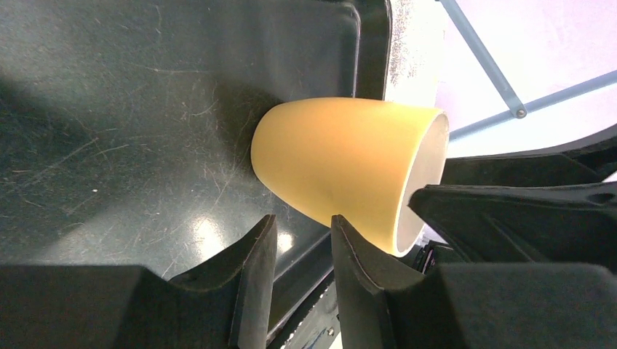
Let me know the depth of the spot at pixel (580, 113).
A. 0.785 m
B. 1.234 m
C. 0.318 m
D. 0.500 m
D
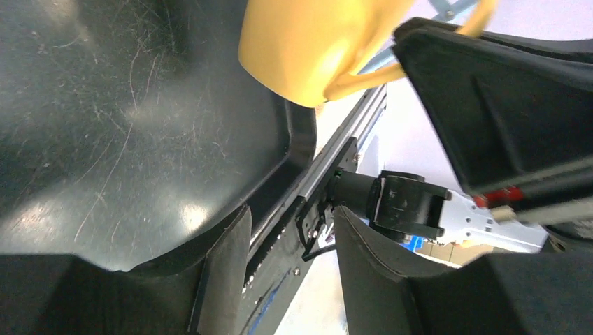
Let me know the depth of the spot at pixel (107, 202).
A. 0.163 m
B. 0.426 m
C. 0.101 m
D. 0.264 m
A
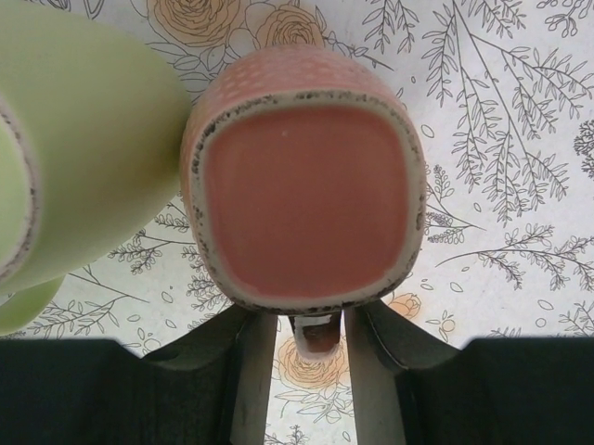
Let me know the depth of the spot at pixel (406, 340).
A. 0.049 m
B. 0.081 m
B
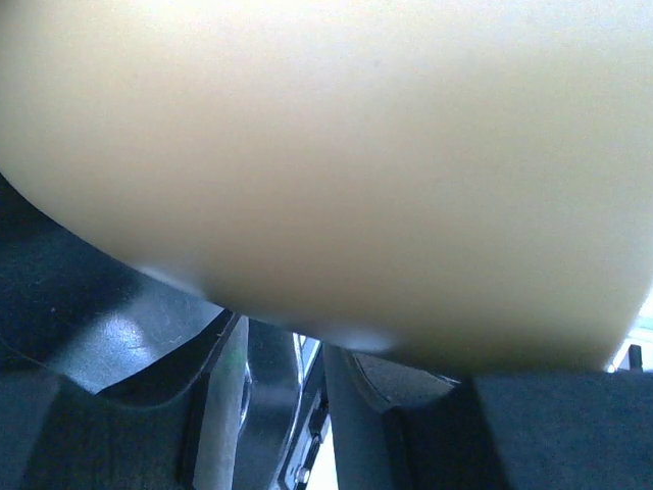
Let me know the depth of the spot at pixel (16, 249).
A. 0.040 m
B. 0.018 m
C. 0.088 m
C
